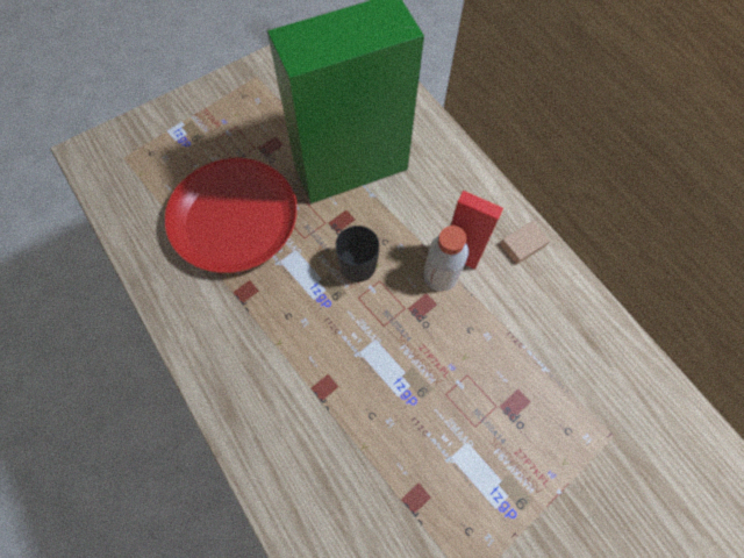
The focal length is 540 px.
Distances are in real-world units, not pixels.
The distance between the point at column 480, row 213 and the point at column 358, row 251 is 17.9 cm.
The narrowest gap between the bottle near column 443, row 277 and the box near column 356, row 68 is 14.0 cm.
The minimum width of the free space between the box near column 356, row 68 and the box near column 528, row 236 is 16.5 cm.
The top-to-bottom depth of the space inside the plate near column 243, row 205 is 2.0 cm.
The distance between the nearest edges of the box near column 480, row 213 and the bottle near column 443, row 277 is 0.6 cm.
